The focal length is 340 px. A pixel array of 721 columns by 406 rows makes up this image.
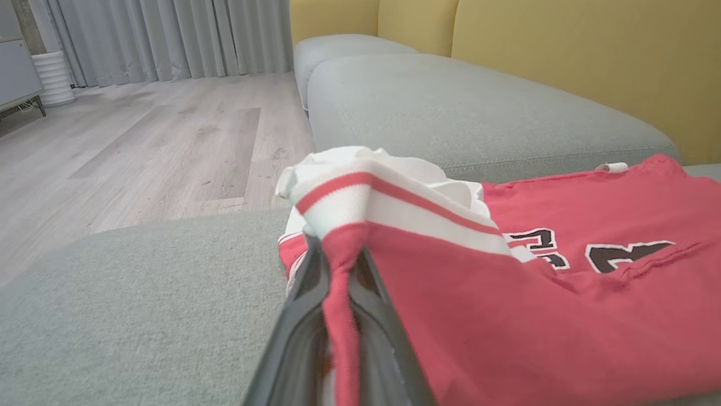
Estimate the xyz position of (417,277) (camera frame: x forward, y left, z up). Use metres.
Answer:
(0.111, -0.018, -0.024)

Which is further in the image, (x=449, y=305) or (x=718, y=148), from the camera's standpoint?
(x=718, y=148)

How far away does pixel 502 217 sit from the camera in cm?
28.4

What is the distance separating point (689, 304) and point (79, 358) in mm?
337

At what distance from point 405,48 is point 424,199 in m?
1.66

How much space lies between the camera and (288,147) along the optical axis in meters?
1.50

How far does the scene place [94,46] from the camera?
284.9 centimetres

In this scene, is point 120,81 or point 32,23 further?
point 120,81

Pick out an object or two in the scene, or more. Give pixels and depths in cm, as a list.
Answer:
- garment (555, 319): 13.5 cm

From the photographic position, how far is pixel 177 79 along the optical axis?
3.10 meters

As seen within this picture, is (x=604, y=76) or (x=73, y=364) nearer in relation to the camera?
(x=73, y=364)

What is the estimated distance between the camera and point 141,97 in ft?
8.30

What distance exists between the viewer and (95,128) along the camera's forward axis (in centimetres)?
185.1

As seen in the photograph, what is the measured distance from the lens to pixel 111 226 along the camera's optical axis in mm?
954

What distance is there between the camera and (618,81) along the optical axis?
0.75 m

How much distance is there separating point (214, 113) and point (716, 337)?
88.33 inches

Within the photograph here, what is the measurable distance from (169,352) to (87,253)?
172 millimetres

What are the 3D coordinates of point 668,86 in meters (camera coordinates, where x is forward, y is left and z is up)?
(0.647, -0.560, 0.212)
